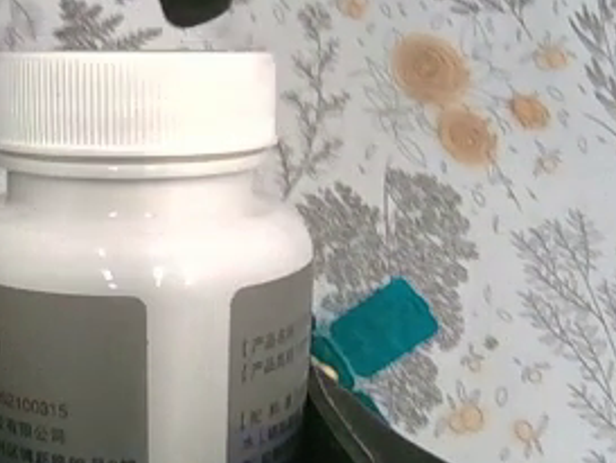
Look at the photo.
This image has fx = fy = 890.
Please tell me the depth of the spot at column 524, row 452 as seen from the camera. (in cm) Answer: It's 40.8 cm away.
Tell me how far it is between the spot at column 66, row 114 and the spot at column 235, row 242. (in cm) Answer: Somewhere around 2.5 cm.
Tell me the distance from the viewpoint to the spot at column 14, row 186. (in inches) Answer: Roughly 4.2 in from the viewpoint.
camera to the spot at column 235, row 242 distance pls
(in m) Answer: 0.107 m or so.
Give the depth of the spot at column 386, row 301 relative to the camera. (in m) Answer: That's 0.377 m.
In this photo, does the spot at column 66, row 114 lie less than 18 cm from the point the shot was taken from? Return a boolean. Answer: true
